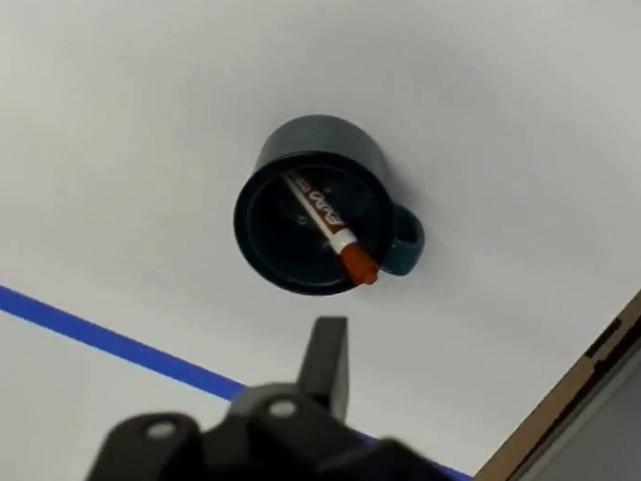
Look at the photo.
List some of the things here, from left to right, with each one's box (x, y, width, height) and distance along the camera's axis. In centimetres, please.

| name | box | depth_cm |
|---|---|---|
| dark green mug | [234, 115, 191, 180] | 46.5 |
| orange marker | [283, 171, 96, 114] | 43.1 |

